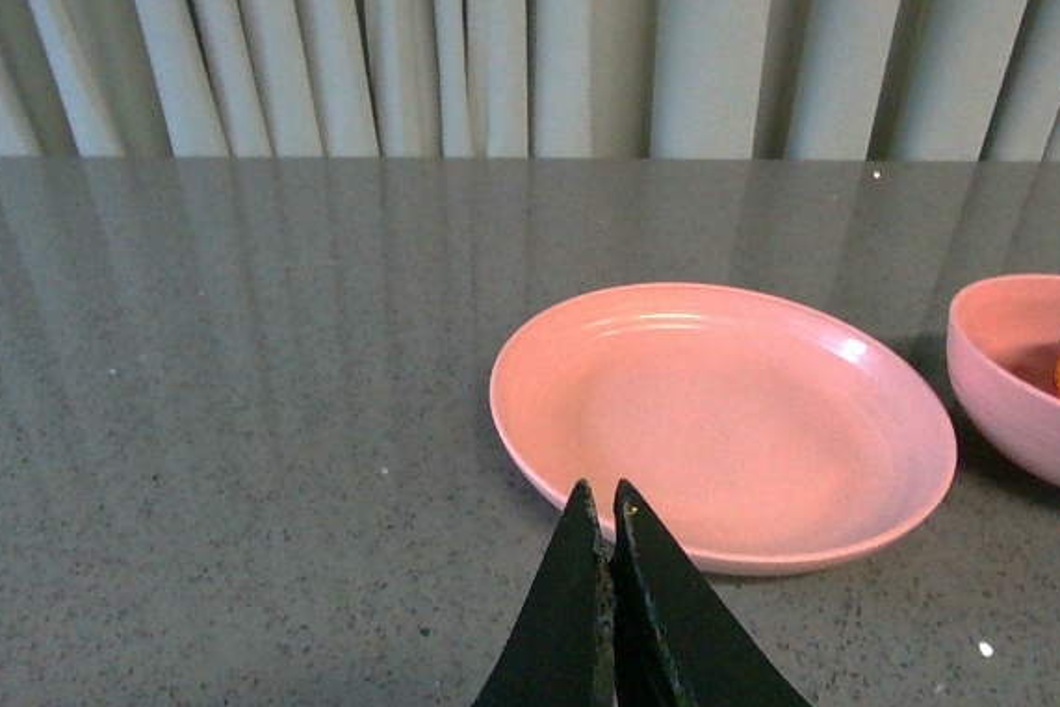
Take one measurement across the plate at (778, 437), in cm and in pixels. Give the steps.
Actual span ≈ 18.6 cm
Edges: (497, 355), (941, 497)
Span in pixels = sqrt((941 - 497)^2 + (497 - 355)^2) = 466 px
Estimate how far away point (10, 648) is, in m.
0.24
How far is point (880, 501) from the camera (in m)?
0.29
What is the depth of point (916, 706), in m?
0.23
